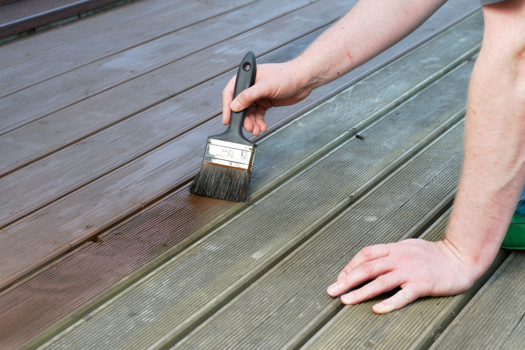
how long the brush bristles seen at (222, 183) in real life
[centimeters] Somewhere around 8.5 cm.
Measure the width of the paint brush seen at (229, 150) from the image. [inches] About 2.9 in across.
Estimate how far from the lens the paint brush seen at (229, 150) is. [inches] I'd say 44.0 in.
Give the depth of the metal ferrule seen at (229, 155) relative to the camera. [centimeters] The camera is 111.7 cm from the metal ferrule seen at (229, 155).
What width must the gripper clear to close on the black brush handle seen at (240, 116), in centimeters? That'd be about 2.4 cm.
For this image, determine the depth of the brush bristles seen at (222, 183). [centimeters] Maybe 112.4 cm.
